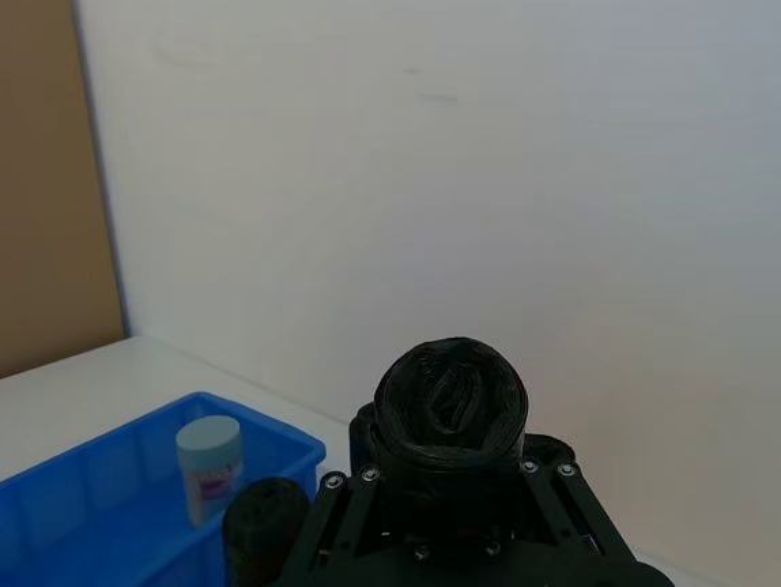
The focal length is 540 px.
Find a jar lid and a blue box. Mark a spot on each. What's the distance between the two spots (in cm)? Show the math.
Jar lid: at (210, 440), depth ≈ 42.7 cm
Blue box: at (95, 518), depth ≈ 44.9 cm
Offset across the image ≈ 12.9 cm
Depth offset = 44.9 - 42.7 = 2.2 cm
Straight-line distance = √(offset across the image² + depth offset²) = √(12.9² + 2.2²) = 13.1 cm
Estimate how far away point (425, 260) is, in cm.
48.5
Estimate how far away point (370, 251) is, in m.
0.520
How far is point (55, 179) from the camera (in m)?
0.724
